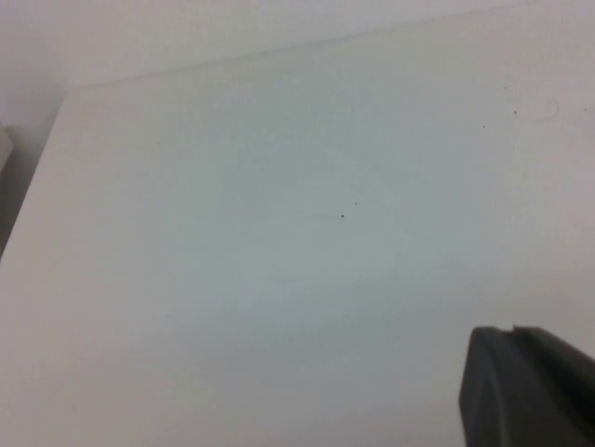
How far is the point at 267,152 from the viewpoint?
473mm

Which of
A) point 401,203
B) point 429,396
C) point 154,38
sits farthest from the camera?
point 154,38

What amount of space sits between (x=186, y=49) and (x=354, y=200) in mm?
300

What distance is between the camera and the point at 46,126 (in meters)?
0.640

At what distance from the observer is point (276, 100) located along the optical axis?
1.758 ft

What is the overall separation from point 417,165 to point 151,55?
329 mm

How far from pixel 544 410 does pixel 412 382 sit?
215 millimetres

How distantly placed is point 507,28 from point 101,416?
492mm

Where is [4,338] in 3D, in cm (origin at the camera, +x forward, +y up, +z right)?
(37.2, -7.1, -19.2)

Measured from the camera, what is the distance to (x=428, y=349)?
30.3 centimetres

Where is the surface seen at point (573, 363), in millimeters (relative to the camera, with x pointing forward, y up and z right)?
(97, -23, 47)

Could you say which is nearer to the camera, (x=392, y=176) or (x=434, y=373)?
(x=434, y=373)

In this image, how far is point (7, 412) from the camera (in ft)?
1.073

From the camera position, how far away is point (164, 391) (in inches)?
12.46

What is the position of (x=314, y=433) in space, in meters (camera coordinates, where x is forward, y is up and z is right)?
(0.280, -0.101, 0.007)

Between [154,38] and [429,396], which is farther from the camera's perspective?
[154,38]

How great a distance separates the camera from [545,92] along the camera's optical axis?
1.507ft

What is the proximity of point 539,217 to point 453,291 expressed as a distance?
8.1cm

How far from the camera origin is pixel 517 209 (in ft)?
1.203

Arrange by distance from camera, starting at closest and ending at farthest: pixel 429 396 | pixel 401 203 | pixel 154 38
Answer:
pixel 429 396 < pixel 401 203 < pixel 154 38

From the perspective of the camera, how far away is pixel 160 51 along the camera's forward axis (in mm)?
595

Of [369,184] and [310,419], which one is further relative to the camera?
[369,184]

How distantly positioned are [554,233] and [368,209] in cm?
11.8
